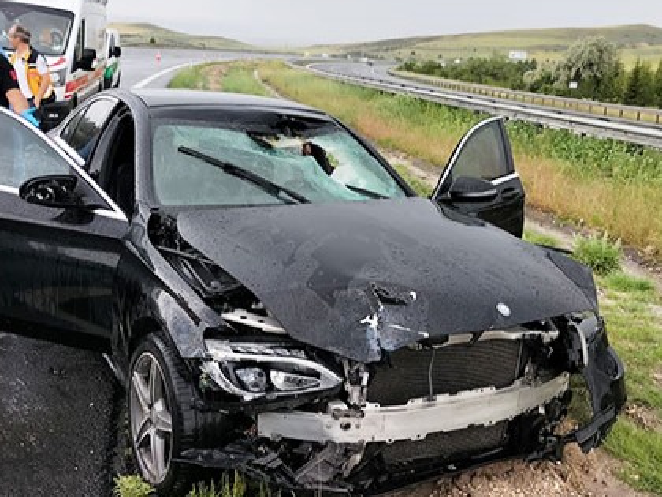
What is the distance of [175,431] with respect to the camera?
9.22ft

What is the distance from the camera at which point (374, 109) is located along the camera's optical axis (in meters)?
22.9

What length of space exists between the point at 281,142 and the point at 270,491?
2.03 m

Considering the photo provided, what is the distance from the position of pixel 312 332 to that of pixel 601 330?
147 centimetres

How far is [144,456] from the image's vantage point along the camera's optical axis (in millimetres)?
3254

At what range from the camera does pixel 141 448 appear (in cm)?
327

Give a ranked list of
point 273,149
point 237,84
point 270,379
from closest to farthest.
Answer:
1. point 270,379
2. point 273,149
3. point 237,84

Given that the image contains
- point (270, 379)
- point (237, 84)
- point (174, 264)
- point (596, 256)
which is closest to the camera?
point (270, 379)

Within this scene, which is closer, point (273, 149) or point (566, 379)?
point (566, 379)

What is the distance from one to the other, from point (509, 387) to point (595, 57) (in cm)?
6995

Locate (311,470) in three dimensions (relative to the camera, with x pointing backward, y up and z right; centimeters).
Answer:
(-270, -77, -7)

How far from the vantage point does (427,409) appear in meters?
2.73

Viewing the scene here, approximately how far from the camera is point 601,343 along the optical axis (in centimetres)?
338

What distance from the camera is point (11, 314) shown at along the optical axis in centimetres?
398

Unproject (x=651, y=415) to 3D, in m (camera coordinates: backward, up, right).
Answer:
(-4.11, -0.90, 1.72)

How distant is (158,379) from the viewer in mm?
3091

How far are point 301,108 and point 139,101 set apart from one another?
1.03 m

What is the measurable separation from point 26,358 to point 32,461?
121 cm

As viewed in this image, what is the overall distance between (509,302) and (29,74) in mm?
7319

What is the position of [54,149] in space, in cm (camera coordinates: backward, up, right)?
(-399, 51, -141)

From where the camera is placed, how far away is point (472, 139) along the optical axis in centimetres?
460

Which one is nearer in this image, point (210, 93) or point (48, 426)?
point (48, 426)

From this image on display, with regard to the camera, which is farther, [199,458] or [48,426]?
[48,426]
